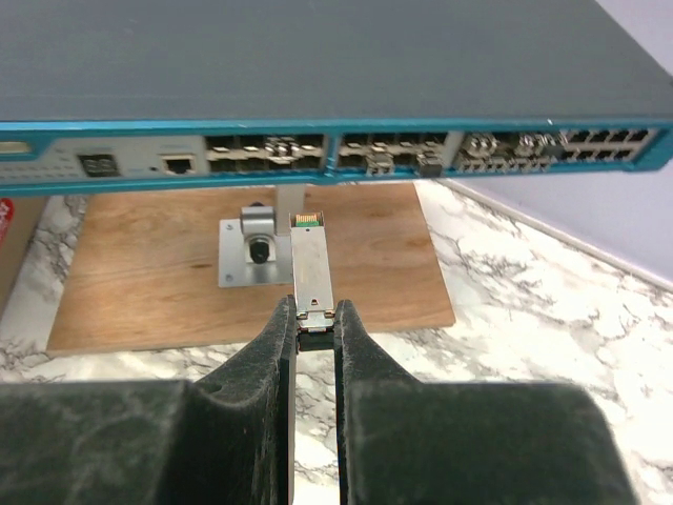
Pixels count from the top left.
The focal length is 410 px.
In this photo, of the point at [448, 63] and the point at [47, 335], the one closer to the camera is the point at [448, 63].
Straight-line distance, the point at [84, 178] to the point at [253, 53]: 0.107 m.
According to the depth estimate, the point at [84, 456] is 0.031 m from the camera.
